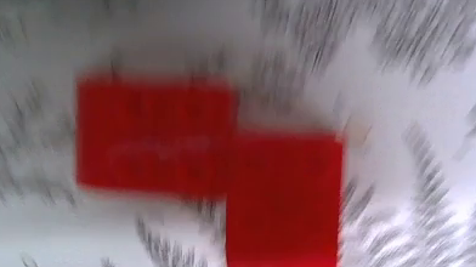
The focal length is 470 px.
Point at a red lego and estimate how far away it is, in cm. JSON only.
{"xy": [283, 211], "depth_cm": 12.7}
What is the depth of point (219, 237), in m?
0.148
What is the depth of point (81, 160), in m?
0.130
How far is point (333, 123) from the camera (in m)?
0.145
